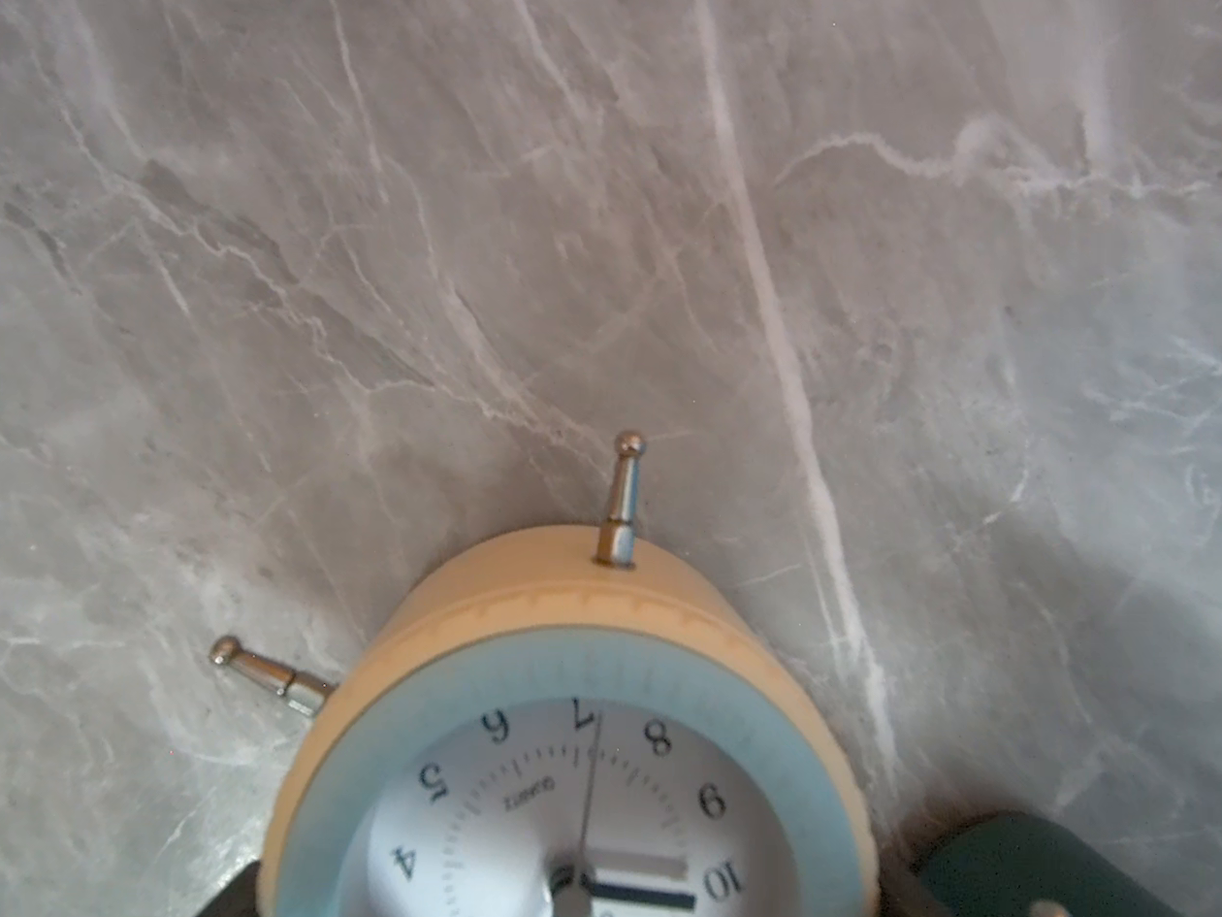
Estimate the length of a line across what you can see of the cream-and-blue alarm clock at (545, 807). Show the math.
True size ~ 7.6 cm
Edge pixels: (263, 853), (845, 760)
Apparent size = sqrt((845 - 263)**2 + (853 - 760)**2) = 589 px
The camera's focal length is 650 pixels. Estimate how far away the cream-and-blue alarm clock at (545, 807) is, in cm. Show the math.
Distance from the camera = focal length * true size / apparent size = 650 * 7.6 / 589 = 8.4 cm
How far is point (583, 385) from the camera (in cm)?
12.8
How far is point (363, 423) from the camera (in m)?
0.127
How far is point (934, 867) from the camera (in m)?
0.127
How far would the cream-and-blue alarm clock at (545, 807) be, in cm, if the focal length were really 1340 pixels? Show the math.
Distance from the camera = focal length * true size / apparent size = 1340 * 7.6 / 589 = 17.3 cm
